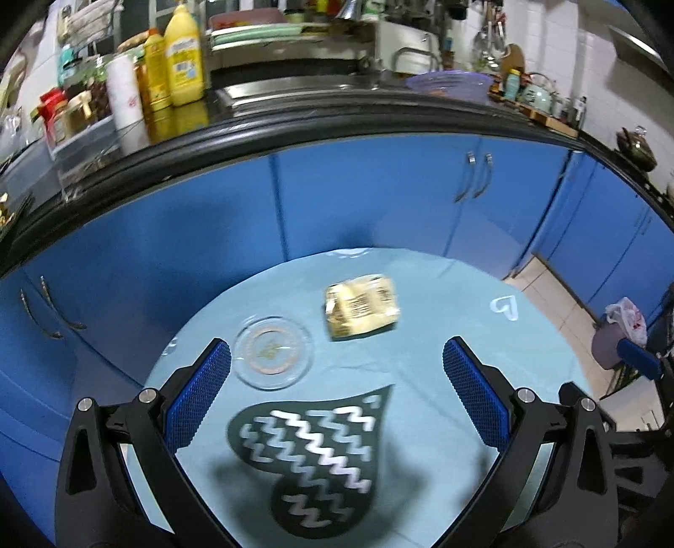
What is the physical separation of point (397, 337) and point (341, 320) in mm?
64

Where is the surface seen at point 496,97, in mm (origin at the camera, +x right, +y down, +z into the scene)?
(527, -569, 583)

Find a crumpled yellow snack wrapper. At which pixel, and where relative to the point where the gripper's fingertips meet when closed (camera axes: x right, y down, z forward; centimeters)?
(361, 304), offset (2.7, 0.0, 13.6)

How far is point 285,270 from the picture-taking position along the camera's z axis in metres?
0.34

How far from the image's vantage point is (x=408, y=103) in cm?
30.4

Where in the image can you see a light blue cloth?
(442, 337)

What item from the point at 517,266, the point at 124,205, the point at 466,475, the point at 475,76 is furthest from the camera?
the point at 517,266

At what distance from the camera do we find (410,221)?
1.420 ft

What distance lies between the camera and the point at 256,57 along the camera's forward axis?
0.52 m

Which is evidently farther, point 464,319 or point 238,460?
point 464,319

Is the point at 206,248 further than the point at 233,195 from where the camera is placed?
Yes

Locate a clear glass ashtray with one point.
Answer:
(274, 352)

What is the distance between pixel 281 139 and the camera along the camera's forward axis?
240mm

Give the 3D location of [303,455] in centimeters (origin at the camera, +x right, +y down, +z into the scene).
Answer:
(-2.8, 15.8, 18.1)

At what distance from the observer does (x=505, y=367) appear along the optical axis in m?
0.23

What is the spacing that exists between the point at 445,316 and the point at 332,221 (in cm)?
19.4

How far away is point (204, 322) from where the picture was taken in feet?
0.91

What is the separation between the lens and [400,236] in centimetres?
44.7

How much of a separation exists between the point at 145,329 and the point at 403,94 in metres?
0.53

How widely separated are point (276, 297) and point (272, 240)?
0.243 feet
